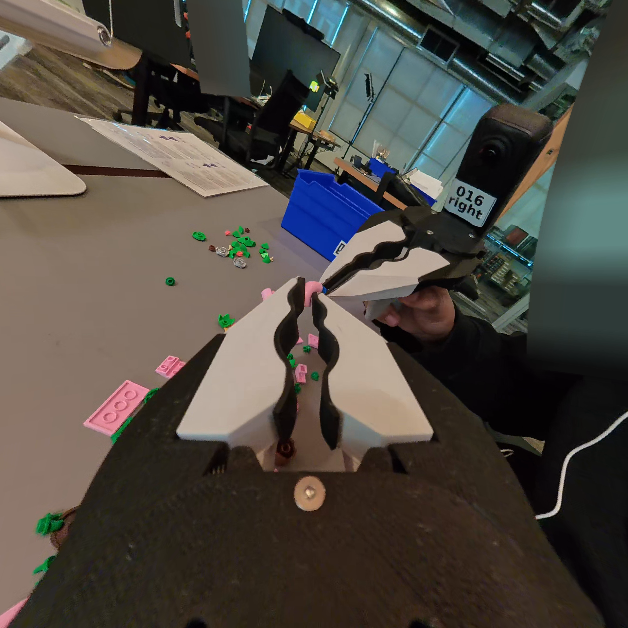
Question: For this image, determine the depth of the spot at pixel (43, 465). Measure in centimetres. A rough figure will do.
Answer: Around 13 centimetres.

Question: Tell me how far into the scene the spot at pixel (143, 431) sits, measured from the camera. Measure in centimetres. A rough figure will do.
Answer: I'd estimate 6 centimetres.

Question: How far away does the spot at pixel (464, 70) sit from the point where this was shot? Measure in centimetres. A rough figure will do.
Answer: 452 centimetres or so.

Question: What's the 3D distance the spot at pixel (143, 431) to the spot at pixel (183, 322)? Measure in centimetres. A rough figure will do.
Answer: About 18 centimetres apart.

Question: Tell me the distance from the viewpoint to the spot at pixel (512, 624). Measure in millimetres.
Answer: It's 37 millimetres away.

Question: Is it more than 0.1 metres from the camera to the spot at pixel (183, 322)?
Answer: Yes

